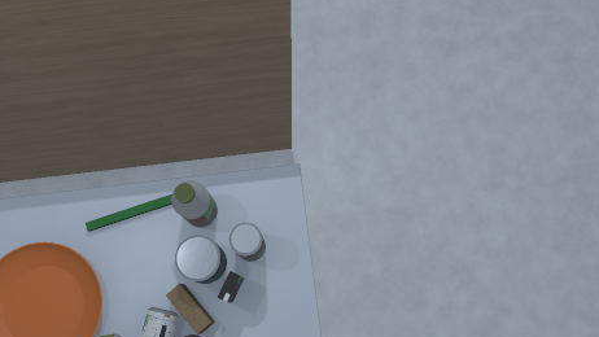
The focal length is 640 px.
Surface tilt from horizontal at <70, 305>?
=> approx. 0°
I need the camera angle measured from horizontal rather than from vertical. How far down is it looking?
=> approx. 78°
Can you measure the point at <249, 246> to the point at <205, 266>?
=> approx. 8.1 centimetres
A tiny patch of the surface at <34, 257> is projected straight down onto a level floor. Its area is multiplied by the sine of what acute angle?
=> approx. 61°
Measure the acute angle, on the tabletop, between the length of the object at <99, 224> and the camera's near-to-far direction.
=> approx. 68°
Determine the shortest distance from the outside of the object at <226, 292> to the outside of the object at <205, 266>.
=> approx. 1.9 centimetres
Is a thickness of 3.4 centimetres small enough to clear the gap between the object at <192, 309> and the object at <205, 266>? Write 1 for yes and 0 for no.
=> 0
